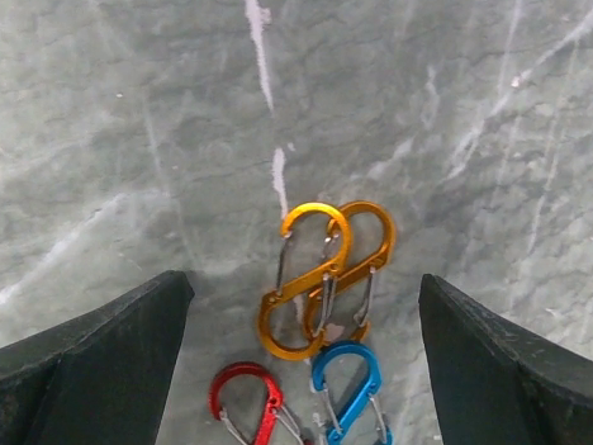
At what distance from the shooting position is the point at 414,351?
173 millimetres

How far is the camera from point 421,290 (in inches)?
6.30

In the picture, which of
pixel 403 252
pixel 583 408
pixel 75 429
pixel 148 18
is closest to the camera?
pixel 583 408

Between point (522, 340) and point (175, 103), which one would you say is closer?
point (522, 340)

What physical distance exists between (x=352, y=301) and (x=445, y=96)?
0.074m

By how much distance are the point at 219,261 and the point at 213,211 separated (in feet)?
0.053

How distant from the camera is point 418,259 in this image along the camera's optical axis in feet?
0.551

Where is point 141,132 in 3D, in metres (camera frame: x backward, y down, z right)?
(-0.147, -0.026, -0.045)

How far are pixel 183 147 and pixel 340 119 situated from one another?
4.9 cm

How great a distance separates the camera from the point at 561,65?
0.166 metres

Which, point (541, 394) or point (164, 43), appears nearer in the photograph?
point (541, 394)

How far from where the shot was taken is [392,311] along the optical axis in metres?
0.169

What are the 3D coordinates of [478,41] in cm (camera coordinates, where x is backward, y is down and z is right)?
(-15.9, -5.9, 6.0)

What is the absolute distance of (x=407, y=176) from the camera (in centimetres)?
16.3

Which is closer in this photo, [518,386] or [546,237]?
[518,386]

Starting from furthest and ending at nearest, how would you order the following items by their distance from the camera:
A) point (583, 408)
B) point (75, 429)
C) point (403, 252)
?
point (403, 252), point (75, 429), point (583, 408)

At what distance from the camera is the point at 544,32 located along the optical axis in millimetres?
163

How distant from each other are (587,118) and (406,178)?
0.071 metres

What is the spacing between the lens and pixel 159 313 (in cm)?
12.9

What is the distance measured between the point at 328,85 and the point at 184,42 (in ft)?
0.146

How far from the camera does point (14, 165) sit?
143 millimetres

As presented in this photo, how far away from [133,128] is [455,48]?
0.341 feet

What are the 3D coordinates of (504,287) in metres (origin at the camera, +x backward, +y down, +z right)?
(-0.175, 0.023, 0.075)
